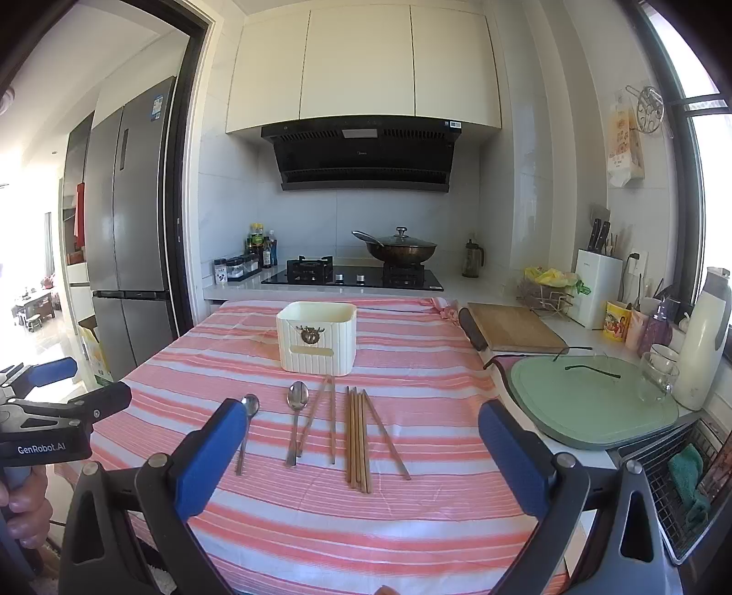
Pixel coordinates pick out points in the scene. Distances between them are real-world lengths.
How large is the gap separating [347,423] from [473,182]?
1.400m

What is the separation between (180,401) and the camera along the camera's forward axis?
1.493ft

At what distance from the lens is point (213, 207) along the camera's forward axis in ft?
3.474

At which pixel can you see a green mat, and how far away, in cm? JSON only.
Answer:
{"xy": [591, 399], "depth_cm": 35.0}

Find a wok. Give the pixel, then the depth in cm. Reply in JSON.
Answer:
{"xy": [399, 251], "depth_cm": 110.2}

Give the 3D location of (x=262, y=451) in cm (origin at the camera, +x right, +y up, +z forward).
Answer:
(-14.8, -20.3, 37.0)

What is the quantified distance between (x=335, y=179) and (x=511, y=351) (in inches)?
46.39

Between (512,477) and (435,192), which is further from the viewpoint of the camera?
(435,192)

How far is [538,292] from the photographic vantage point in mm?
830

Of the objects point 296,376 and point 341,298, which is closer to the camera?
point 296,376

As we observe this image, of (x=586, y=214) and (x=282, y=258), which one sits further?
(x=282, y=258)

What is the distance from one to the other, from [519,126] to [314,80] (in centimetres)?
88.2

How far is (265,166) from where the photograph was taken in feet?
4.577

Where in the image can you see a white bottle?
(702, 337)

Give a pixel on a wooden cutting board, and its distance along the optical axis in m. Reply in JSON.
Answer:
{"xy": [517, 332], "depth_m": 0.620}

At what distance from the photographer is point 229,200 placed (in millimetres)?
1179

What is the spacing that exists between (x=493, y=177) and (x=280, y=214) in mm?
1146

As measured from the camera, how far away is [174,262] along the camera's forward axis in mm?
955

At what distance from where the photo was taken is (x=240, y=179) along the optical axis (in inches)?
48.83

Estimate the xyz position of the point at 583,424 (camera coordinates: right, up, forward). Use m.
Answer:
(0.333, -0.162, 0.299)

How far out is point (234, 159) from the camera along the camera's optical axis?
1138 millimetres
